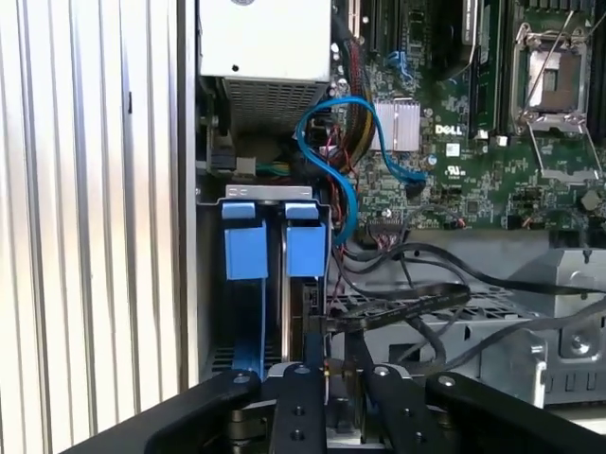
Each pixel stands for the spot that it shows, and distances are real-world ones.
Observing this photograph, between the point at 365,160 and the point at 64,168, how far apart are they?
262 mm

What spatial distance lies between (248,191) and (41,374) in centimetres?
28.5

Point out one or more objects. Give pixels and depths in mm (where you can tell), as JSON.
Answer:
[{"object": "loose blue cable", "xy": [350, 200]}, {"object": "disk", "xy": [248, 252], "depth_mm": 192}]

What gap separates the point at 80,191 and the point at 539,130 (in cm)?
42.8

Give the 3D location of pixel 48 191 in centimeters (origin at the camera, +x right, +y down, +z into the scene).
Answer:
(-21.7, -3.5, 31.8)

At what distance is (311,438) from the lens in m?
0.076

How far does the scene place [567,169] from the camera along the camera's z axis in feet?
1.196

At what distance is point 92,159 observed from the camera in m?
0.323

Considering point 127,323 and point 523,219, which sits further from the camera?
point 523,219

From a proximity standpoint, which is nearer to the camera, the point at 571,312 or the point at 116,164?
the point at 571,312

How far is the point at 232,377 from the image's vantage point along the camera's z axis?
0.338ft

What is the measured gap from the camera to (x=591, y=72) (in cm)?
35.6

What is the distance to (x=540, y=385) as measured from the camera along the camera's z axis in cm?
21.7

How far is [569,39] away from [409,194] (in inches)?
8.46

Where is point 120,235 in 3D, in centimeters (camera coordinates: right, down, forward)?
(-16.1, 0.4, 33.1)

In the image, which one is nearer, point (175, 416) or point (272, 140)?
point (175, 416)

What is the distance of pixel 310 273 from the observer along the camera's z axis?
19.7 cm

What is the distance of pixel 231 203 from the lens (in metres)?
0.188
